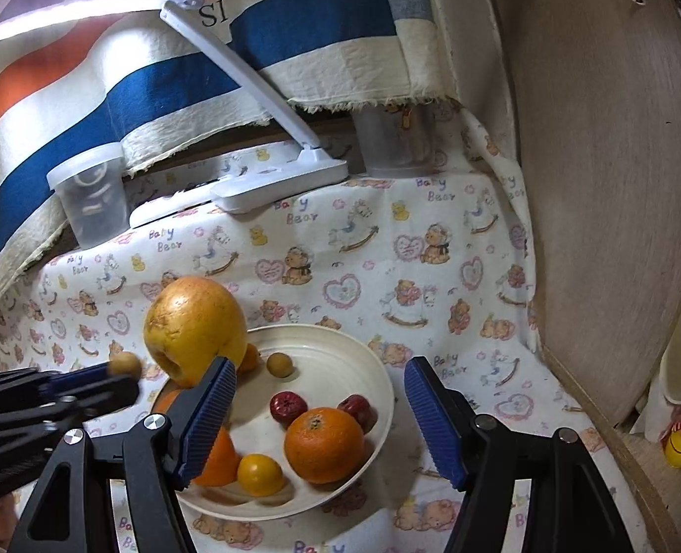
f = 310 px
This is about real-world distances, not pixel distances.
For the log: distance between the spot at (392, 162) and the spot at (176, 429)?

0.280 m

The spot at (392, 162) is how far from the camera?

0.280 m

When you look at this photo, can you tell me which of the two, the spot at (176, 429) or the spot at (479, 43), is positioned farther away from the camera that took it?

the spot at (479, 43)

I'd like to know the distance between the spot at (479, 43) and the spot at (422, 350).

0.335 m

